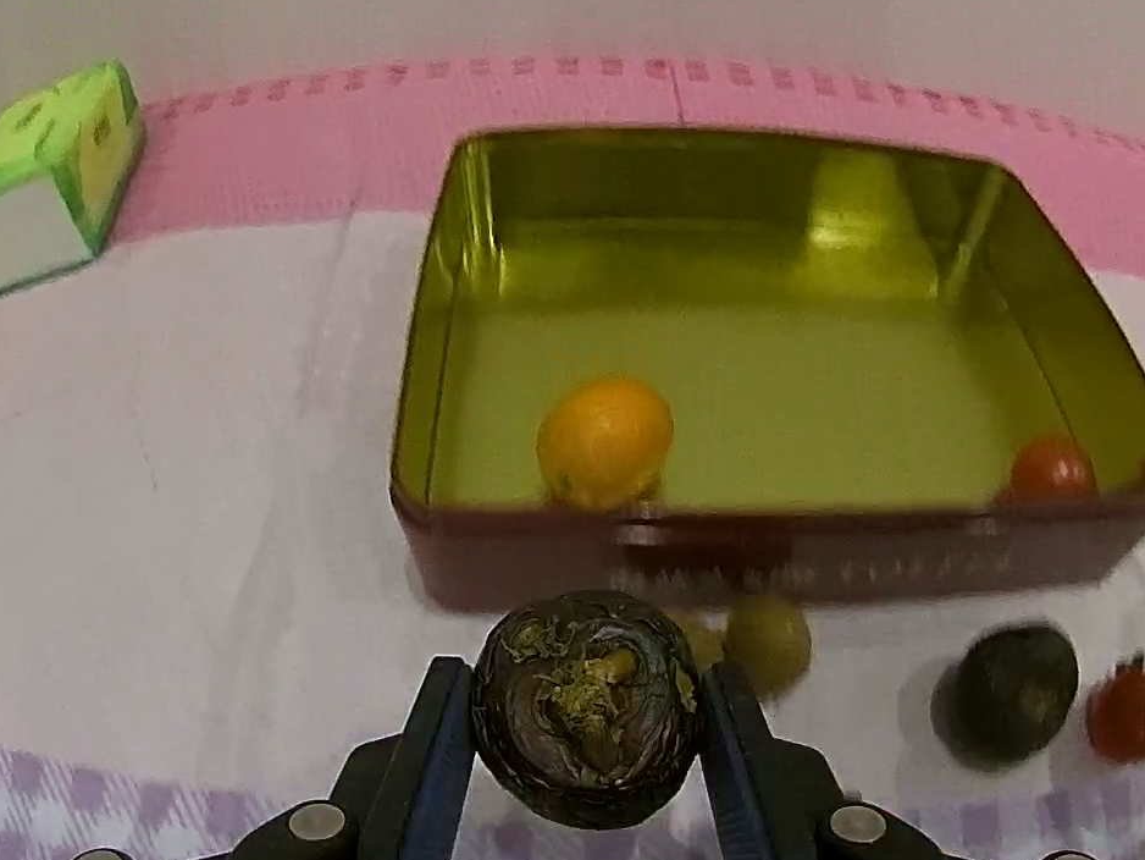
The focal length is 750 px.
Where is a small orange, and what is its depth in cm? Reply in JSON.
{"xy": [606, 440], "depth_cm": 20.7}
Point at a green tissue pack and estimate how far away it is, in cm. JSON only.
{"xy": [32, 189], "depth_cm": 26.6}
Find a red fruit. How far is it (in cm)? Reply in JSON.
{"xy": [1054, 470], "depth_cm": 20.7}
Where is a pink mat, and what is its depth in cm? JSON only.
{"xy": [703, 92], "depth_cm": 38.0}
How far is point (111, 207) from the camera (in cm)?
32.5
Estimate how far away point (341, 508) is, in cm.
22.8
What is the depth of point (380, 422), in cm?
24.8
